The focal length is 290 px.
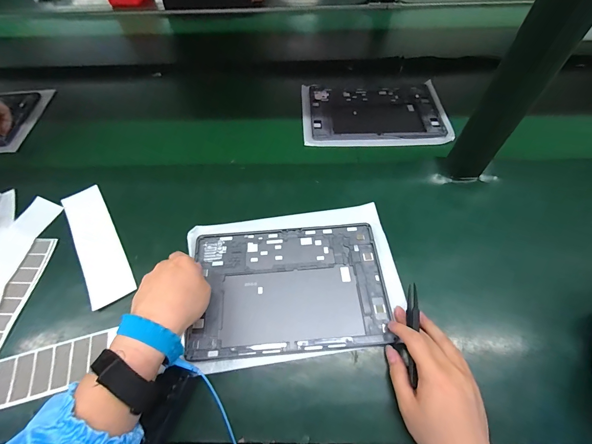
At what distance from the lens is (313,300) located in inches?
14.89

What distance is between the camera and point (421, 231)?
17.13 inches

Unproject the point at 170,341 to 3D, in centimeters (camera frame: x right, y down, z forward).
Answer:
(-12.0, 11.4, 27.3)

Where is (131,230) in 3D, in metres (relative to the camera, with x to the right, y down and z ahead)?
(-0.249, 0.013, 0.436)

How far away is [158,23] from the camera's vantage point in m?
0.895

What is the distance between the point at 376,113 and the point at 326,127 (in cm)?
11.8

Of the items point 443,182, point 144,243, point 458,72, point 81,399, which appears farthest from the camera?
point 458,72

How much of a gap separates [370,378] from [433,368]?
7.5cm

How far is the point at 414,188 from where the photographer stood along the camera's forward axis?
0.460 m

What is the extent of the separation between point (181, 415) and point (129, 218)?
0.933 feet

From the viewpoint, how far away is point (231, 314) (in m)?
0.368

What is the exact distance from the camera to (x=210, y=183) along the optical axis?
48.2 cm

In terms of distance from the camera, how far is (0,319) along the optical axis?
1.218ft

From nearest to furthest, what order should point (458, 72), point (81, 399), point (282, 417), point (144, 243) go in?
1. point (81, 399)
2. point (282, 417)
3. point (144, 243)
4. point (458, 72)

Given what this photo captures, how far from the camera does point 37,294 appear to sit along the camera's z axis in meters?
0.395

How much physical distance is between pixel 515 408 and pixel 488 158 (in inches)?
13.08

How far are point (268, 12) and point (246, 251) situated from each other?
2.933ft

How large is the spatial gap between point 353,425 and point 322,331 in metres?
0.100

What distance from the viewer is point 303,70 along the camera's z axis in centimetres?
70.3

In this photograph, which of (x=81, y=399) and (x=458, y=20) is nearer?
(x=81, y=399)

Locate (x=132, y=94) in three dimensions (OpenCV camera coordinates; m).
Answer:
(-0.421, -0.329, 0.738)

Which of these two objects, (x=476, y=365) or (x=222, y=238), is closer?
(x=476, y=365)

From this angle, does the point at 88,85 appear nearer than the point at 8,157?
No
